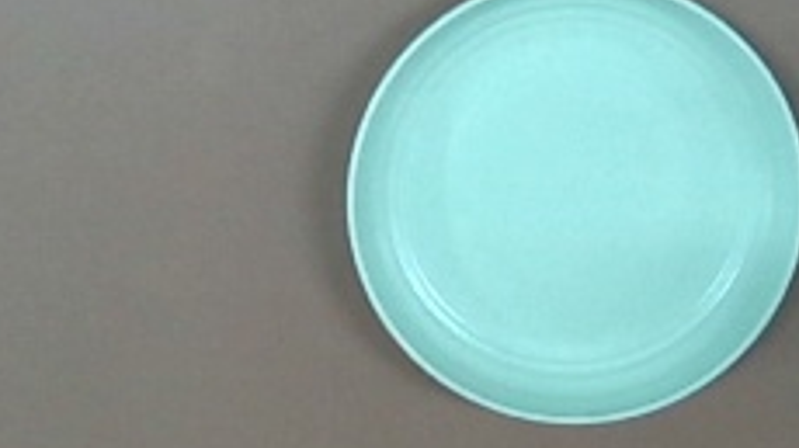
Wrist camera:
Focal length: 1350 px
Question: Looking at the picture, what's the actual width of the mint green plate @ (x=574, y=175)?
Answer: 19.9 centimetres.

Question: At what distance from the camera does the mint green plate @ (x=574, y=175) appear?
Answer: 60.4 centimetres.

